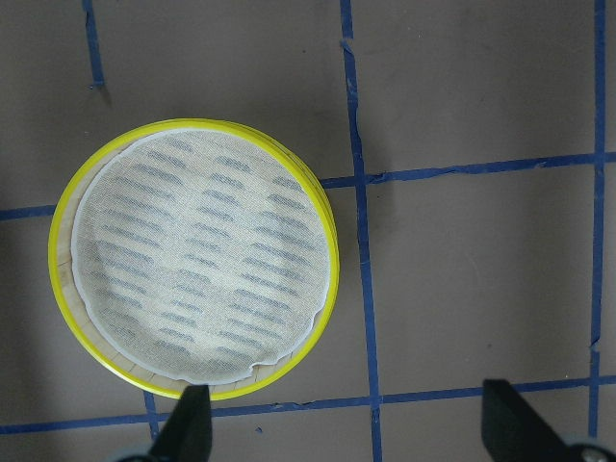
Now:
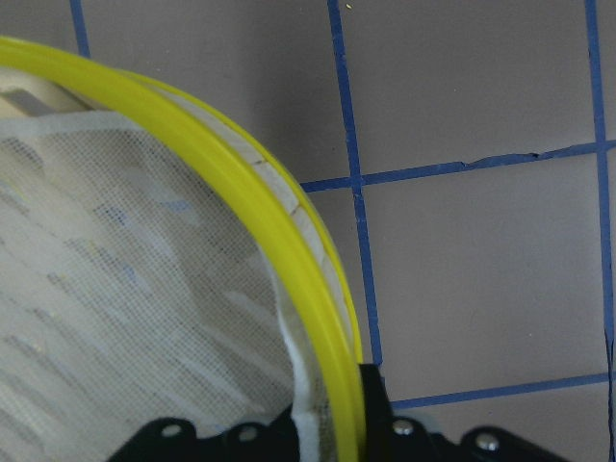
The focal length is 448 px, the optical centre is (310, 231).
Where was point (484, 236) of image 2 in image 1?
out of view
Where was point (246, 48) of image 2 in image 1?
[509, 20]
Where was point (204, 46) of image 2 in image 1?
[467, 15]
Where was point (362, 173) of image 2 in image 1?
[606, 151]
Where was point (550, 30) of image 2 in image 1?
out of view
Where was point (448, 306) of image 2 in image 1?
out of view
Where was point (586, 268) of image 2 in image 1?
out of view
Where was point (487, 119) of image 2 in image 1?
out of view
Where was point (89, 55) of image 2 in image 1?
[350, 17]
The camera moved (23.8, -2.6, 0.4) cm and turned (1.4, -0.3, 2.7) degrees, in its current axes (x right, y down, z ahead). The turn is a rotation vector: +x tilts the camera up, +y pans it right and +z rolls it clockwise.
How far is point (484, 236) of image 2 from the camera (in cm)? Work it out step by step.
Match in image 1: out of view, so can't triangulate
Estimated depth: about 44.0 cm
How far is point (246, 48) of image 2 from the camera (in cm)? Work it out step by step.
Match in image 1: (509, 20)
Lens distortion: small
Corrected for the turn = (509, 20) rotated by (-1.4, 0.3, -2.7) degrees = (500, 24)
Disparity in x = 500 - 246 = 254 px
Pixels from centre = 500 - 310 = 190 px
Depth = (focal length * move right - pixels from centre * move ahead) / disparity = (448 * 23.8 - 190 * 0.4) / 254 = (10662.4 - 76) / 254 = 10586.4 / 254 = 41.7 cm
